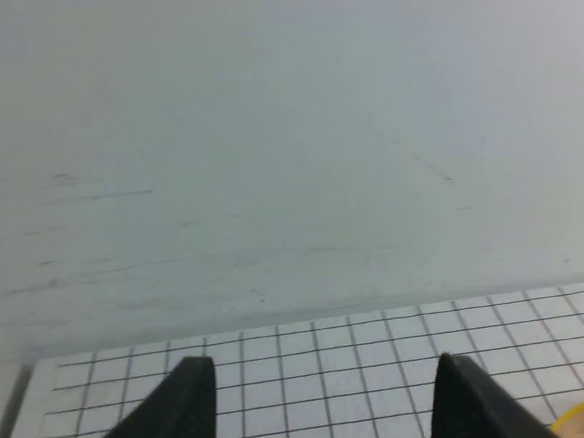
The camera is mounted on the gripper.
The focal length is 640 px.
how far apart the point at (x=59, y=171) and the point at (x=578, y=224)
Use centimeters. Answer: about 64.0 cm
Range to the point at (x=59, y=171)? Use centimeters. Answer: about 70.0 cm
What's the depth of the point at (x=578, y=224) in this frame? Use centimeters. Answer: about 83.8 cm
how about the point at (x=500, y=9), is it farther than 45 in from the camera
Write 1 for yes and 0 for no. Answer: 0
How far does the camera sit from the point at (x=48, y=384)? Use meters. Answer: about 0.850 m
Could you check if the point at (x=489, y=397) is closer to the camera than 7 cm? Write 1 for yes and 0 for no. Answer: 0
